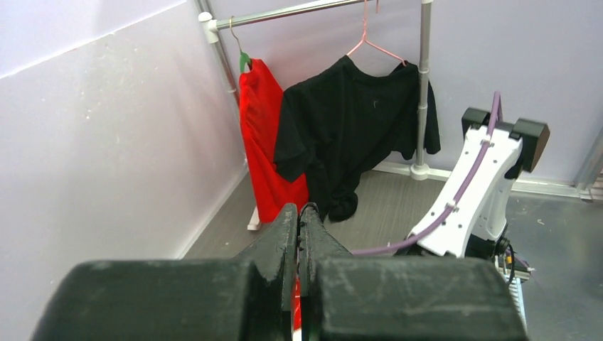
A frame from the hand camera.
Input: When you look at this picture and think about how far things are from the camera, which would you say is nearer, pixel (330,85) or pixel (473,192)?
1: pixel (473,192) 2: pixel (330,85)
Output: 1: pixel (473,192)
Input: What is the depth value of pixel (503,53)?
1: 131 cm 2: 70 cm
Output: 2: 70 cm
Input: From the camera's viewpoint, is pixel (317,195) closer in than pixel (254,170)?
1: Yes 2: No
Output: 2: No
